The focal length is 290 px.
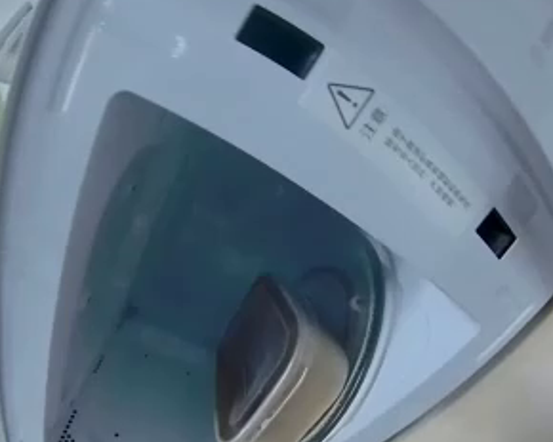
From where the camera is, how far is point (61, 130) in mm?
73

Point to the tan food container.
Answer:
(266, 362)

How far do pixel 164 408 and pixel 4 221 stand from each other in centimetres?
28.5

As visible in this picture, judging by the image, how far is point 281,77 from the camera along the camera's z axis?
0.080 m

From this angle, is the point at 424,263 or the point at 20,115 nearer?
the point at 20,115

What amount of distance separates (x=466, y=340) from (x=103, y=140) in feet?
0.605

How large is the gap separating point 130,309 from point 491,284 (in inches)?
14.95

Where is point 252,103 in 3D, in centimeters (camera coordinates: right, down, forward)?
(-0.6, -3.3, 8.2)

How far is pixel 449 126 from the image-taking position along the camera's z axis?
0.288 ft

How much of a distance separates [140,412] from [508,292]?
33.2 cm

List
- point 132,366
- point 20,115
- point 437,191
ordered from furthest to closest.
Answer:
point 132,366 > point 437,191 > point 20,115

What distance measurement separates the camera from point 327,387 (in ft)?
0.574

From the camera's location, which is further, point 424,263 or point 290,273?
point 290,273

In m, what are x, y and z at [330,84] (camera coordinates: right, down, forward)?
(0.015, -0.038, 0.082)

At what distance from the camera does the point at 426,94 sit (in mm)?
83

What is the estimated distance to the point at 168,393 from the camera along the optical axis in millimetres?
282

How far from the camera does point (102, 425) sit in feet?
0.647

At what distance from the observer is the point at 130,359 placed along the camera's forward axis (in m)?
0.289
